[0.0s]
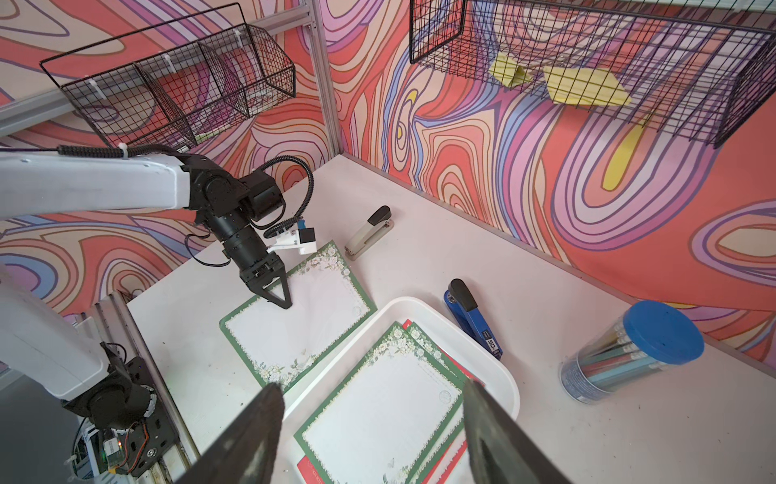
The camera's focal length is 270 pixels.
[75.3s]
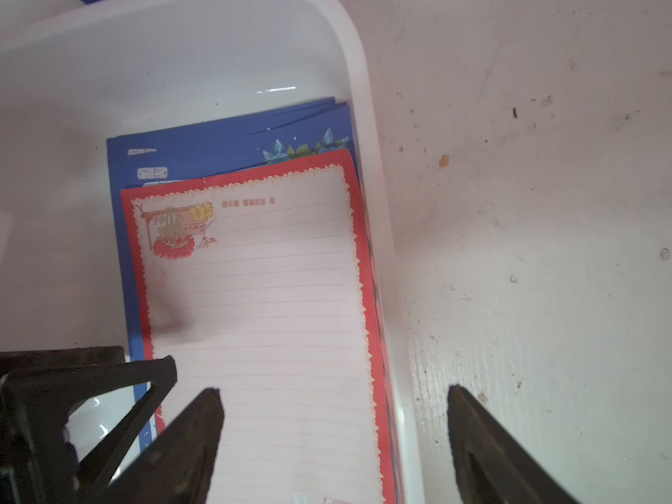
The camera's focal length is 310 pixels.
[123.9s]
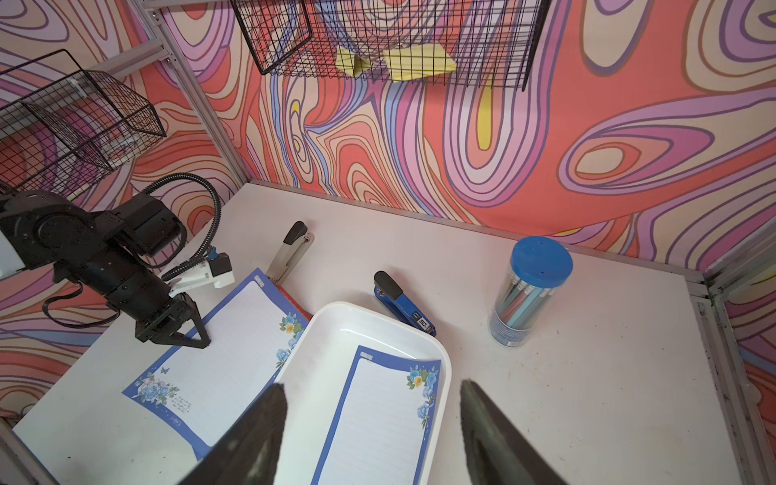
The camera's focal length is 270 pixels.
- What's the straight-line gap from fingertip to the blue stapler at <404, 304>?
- 0.42 m.
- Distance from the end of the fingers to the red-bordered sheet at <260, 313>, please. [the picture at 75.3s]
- 0.13 m.
